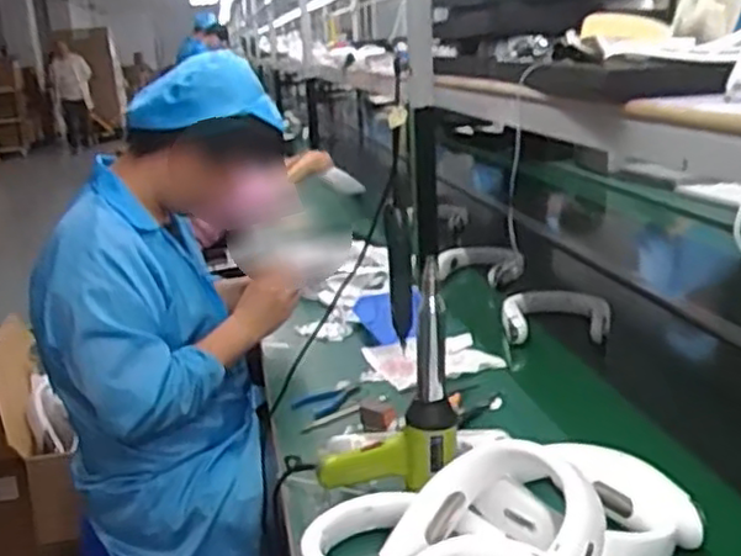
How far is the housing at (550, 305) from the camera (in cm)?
165.2
